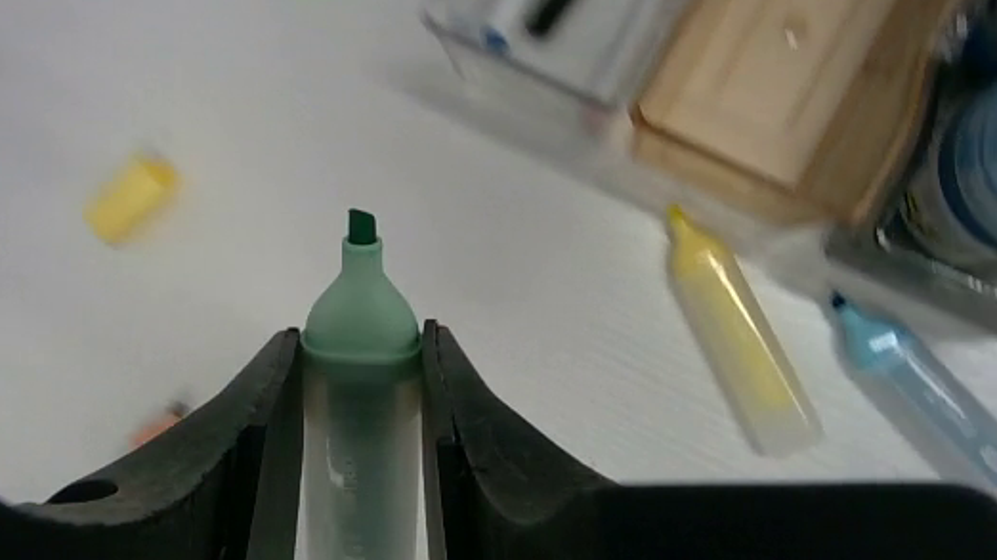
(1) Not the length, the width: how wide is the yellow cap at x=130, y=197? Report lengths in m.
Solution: 0.027 m
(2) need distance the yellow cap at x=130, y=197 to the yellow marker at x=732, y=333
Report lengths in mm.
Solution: roughly 277 mm
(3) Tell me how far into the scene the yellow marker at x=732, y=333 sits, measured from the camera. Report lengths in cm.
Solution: I'd say 30.0 cm.
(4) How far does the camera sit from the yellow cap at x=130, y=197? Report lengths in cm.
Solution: Somewhere near 36.6 cm.
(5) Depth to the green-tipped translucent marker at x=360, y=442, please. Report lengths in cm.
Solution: Looks like 14.2 cm.
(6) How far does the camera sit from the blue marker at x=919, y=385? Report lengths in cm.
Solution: Around 28.3 cm.
